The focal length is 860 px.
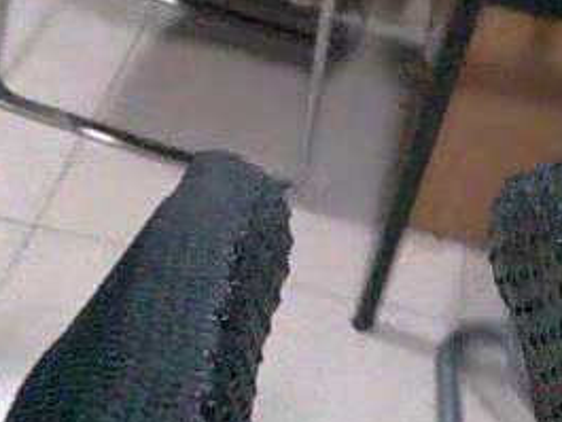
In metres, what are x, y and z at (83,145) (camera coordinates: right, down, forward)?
(-0.262, -0.089, 1.160)

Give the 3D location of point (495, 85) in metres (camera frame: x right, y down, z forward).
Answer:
(0.237, -0.138, 0.928)

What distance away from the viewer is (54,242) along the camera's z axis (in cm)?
105.0

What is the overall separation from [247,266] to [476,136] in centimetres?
94.1

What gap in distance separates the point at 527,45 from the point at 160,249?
0.867 meters

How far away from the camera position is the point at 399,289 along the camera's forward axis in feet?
3.501

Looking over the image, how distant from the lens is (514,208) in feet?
0.327

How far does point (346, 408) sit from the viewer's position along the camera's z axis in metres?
0.958

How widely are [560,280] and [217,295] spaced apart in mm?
34

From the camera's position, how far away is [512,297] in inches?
3.98

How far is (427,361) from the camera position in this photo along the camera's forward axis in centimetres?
100.9

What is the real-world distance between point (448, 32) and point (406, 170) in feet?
0.528

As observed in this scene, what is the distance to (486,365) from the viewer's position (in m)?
1.009

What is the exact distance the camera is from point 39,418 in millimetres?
63

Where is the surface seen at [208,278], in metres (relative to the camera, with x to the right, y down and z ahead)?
(-0.006, 0.005, 0.072)

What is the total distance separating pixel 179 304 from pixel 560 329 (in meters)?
0.038

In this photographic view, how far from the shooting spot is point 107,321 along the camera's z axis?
6.8 centimetres
